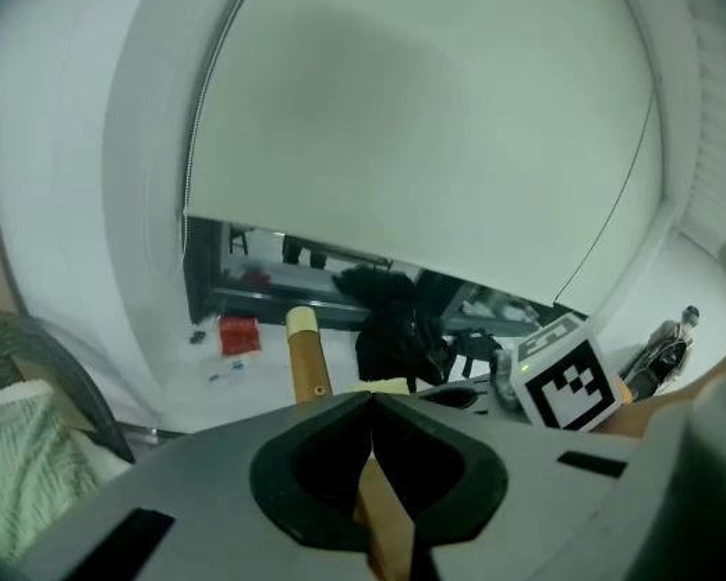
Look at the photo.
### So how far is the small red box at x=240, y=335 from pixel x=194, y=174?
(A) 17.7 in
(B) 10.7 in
(A)

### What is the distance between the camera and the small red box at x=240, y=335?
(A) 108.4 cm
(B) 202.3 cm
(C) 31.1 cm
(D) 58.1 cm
(D)

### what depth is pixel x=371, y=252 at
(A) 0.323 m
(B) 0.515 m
(B)

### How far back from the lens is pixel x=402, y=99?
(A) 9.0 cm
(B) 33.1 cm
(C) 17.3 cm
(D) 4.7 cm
(B)

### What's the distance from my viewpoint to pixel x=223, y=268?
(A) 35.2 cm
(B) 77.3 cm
(B)

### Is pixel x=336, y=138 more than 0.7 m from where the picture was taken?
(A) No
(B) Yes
(A)

